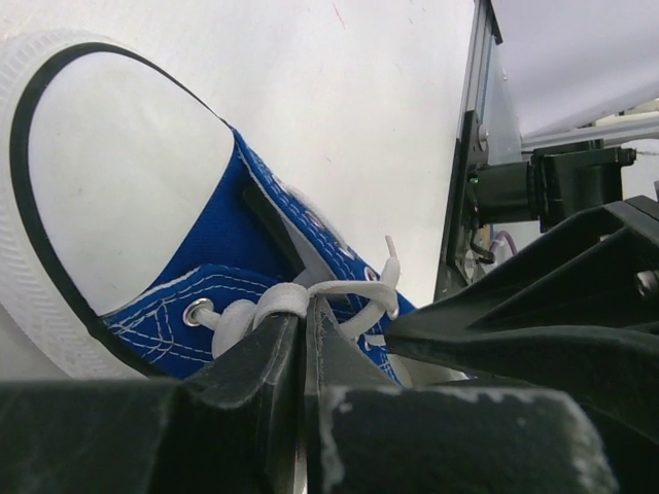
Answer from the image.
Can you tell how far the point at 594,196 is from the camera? Approximately 377 millimetres.
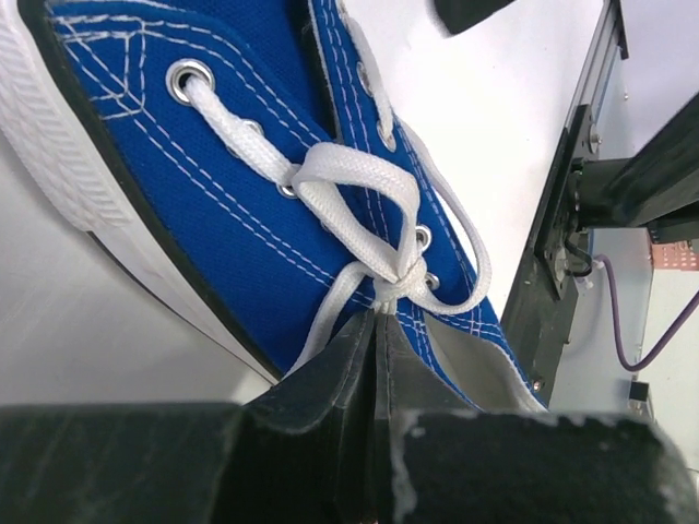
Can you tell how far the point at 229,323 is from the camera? Approximately 127 millimetres.
